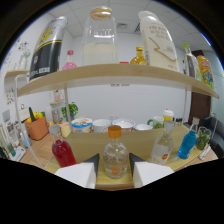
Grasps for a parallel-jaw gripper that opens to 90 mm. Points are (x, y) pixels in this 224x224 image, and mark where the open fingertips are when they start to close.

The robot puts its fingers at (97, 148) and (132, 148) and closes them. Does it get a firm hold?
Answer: Yes

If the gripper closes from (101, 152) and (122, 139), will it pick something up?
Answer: Yes

